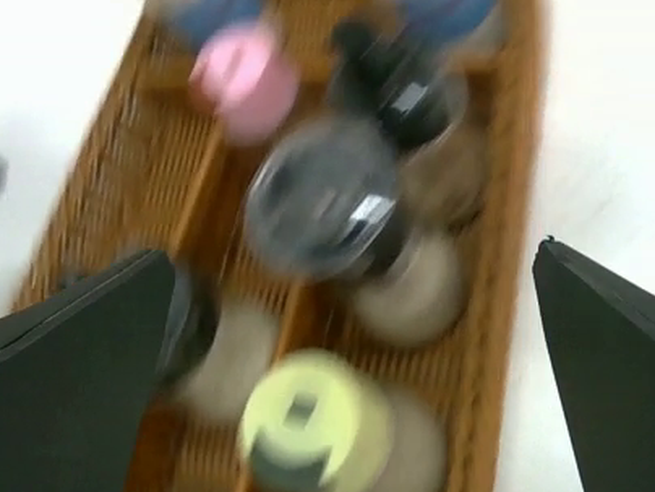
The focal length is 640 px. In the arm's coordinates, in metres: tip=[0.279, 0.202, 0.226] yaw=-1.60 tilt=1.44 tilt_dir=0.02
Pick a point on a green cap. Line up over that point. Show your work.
Green cap: pixel (313, 432)
Where the gripper would land: (487, 397)
Gap right in the image ≈ -0.052 m
Gap up in the image ≈ -0.020 m
Image right, in the arm's axes = (cos(yaw), sin(yaw)) = (cos(-1.60), sin(-1.60)) = (-0.029, -1.000)
Image up, in the arm's axes = (-sin(yaw), cos(yaw)) = (1.000, -0.029)
Move = gap right * image right + gap up * image up = -0.052 * (-0.029, -1.000) + (-0.020) * (1.000, -0.029) = (-0.018, 0.053) m
New position = tip + move = (0.279, 0.202) + (-0.018, 0.053) = (0.261, 0.255) m
Length of the move = sqrt((-0.018)^2 + 0.053^2) = 0.056 m
Already lined up (within 0.02 m)? 0.056 >= 0.02, so no
